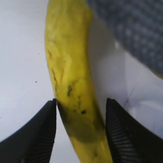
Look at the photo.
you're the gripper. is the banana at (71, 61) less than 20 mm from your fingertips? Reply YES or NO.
NO
